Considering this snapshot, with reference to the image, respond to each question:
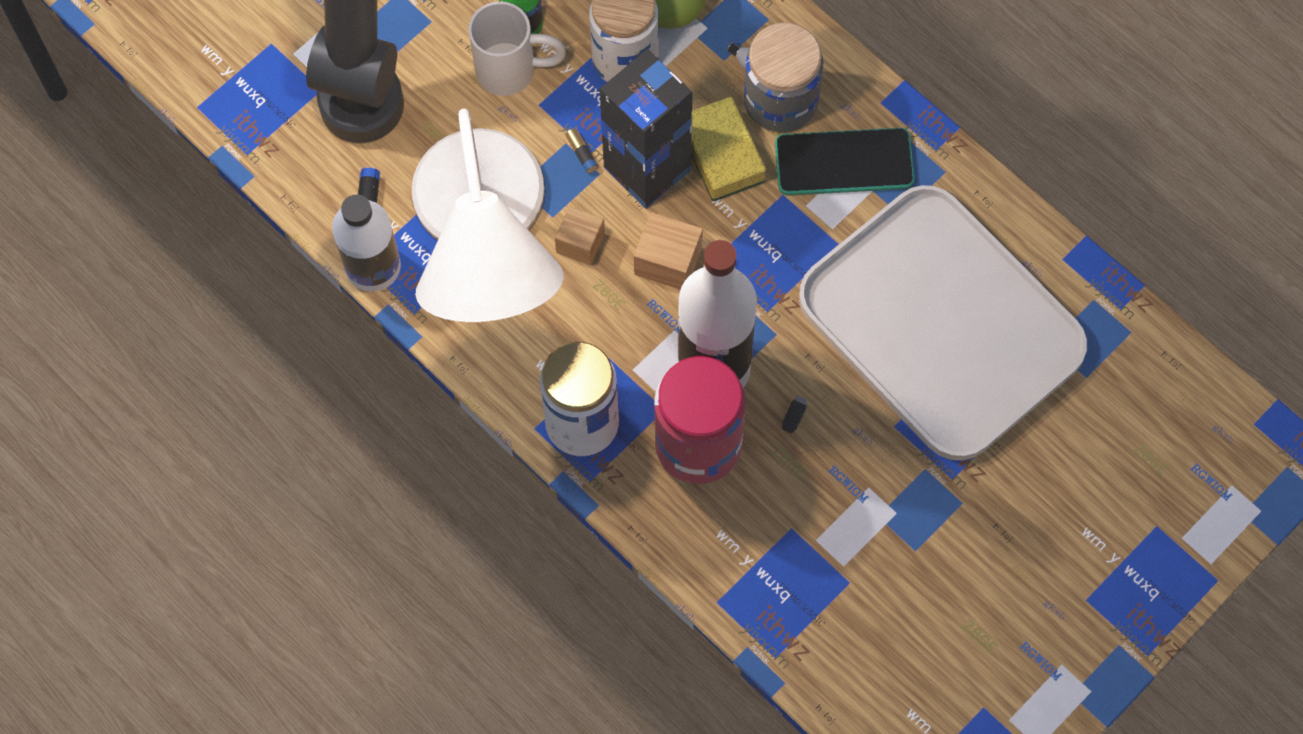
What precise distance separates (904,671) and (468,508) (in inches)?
39.06

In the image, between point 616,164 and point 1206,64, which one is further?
point 1206,64

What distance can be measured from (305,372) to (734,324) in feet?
3.761

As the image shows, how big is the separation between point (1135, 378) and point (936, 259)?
0.796 ft

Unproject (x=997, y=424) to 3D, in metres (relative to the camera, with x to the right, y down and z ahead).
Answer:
(0.358, 0.059, 2.509)

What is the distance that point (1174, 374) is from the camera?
2.530m

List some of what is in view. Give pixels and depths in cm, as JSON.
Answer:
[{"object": "sponge", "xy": [724, 150], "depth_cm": 258.5}, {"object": "battery", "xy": [581, 150], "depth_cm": 260.8}]

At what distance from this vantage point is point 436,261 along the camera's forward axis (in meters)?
2.295

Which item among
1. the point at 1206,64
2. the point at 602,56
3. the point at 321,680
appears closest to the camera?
the point at 602,56

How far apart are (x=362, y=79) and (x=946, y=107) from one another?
1.201 metres

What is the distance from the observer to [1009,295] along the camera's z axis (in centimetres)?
255.9

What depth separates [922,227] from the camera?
8.486ft

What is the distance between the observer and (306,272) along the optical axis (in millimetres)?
3393

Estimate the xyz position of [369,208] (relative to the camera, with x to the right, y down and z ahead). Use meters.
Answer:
(-0.283, -0.160, 2.438)

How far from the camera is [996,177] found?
2610mm

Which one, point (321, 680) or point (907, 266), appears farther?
point (321, 680)

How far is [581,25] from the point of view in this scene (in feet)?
8.781

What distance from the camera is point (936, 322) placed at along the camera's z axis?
254.9 cm
